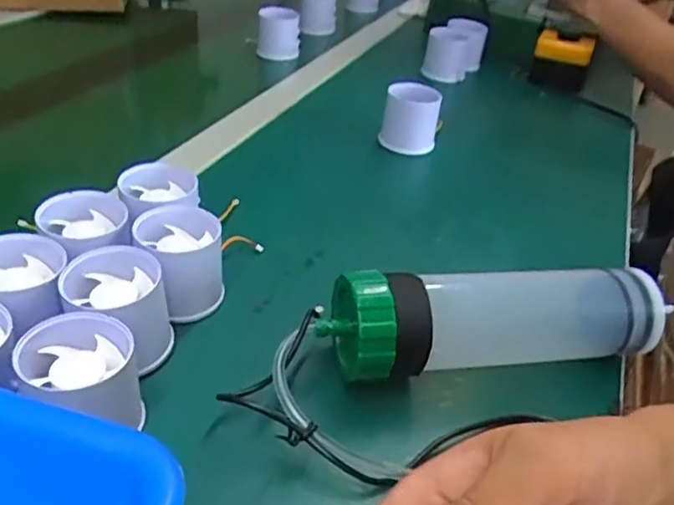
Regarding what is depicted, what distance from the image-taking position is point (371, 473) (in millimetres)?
309

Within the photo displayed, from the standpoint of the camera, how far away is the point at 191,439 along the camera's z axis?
12.69 inches

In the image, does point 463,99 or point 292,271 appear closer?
point 292,271

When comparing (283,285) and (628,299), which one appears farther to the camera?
(283,285)

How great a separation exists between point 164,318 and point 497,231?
70.1 centimetres

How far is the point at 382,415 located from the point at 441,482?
16.7 centimetres

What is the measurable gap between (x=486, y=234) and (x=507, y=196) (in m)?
0.10

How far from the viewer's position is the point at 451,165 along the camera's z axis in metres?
0.89

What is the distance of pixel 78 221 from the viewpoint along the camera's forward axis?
0.40 metres

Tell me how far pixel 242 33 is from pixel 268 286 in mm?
1204

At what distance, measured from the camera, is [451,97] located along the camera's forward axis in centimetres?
82.5

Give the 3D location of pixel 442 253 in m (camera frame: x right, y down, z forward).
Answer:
(0.174, 0.002, 1.059)

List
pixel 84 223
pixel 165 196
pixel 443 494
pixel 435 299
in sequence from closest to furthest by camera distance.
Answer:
pixel 443 494, pixel 435 299, pixel 84 223, pixel 165 196

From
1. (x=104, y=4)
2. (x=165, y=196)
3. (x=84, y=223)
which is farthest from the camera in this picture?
(x=104, y=4)

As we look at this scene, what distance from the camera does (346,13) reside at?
1.07 meters

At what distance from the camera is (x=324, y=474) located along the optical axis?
1.033ft

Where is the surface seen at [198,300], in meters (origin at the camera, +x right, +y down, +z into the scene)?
(-0.082, 0.029, 0.382)

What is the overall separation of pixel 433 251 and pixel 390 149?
16.80 inches

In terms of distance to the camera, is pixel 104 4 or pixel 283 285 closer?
pixel 283 285

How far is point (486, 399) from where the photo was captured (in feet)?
1.20

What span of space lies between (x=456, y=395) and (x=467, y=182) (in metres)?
0.59

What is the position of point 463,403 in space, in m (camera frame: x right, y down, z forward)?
(0.071, 0.085, 0.361)

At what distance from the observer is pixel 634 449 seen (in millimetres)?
195
